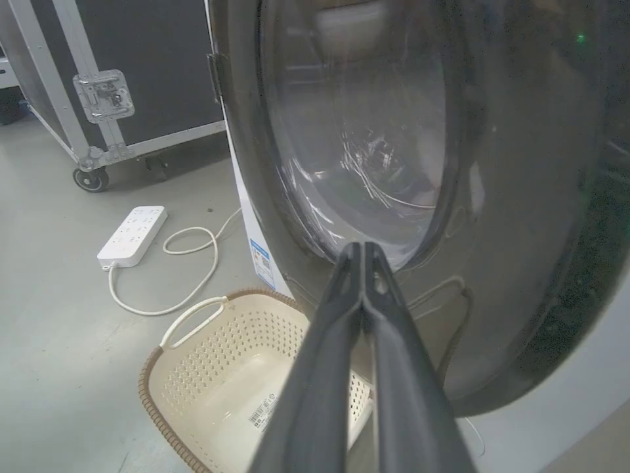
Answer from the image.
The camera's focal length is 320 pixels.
[request] Of the two, the point at 93,287 and the point at 585,410, which is closest to the camera?
[reply] The point at 585,410
[request] The point at 145,380 and the point at 70,414: which one is nearer to the camera?
[reply] The point at 145,380
[request] What is the direct line distance between the point at 21,115 and the point at 70,414? A rough figure will do.
[reply] Approx. 196 cm
